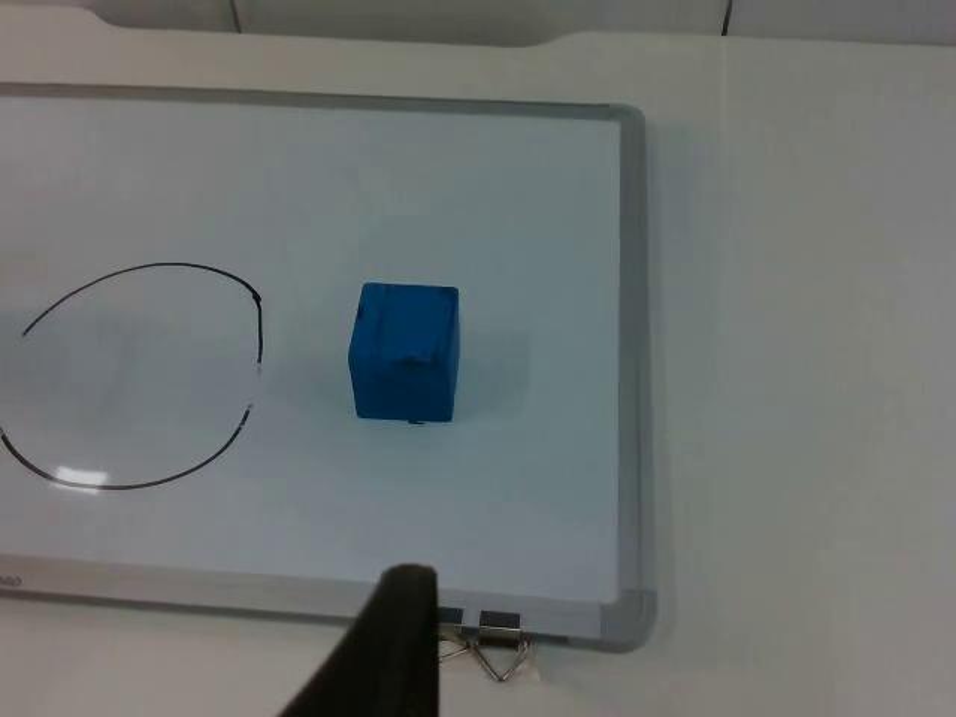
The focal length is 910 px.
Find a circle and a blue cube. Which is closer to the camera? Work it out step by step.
Circle: at (151, 268), depth ≈ 53.9 cm
Blue cube: at (405, 351), depth ≈ 42.3 cm
Comparison: 42.3 < 53.9
Closer: blue cube
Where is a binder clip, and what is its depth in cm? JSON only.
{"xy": [502, 657], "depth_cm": 38.7}
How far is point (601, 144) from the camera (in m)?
0.602
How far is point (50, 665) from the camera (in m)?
0.392
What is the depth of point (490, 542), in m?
0.416
